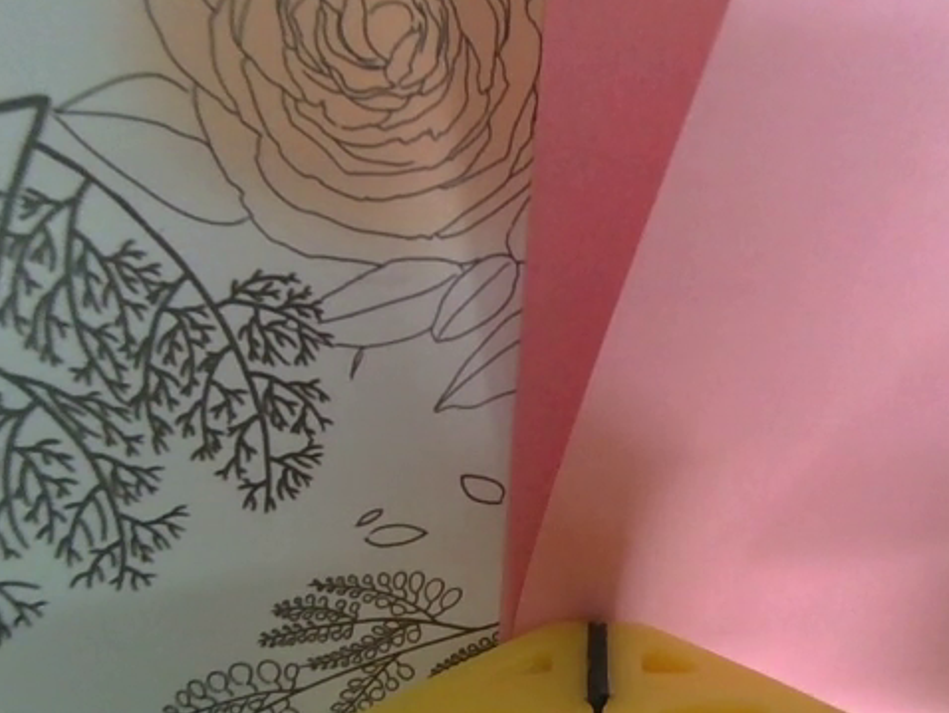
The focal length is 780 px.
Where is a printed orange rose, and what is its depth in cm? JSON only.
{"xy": [352, 38], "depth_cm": 6.9}
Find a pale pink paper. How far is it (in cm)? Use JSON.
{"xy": [908, 336], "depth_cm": 9.3}
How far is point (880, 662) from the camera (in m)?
0.110
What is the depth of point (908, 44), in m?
0.080
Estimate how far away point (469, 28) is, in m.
0.072
